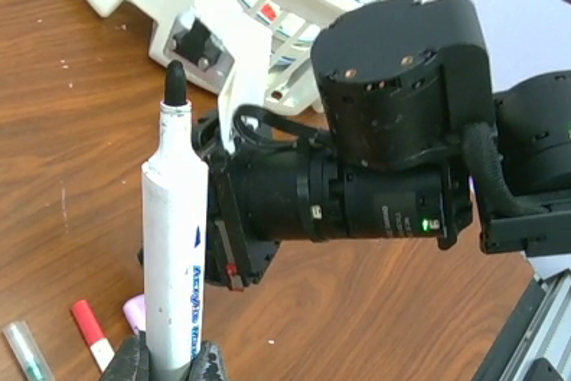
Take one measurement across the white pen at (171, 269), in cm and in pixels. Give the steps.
Physical size ≈ 1.2 cm
Opposite edges: (144, 269), (202, 269)
Size in pixels = 202 - 144 = 58 px
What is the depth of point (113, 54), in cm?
51.3
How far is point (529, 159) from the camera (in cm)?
25.3
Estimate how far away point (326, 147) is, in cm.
29.7
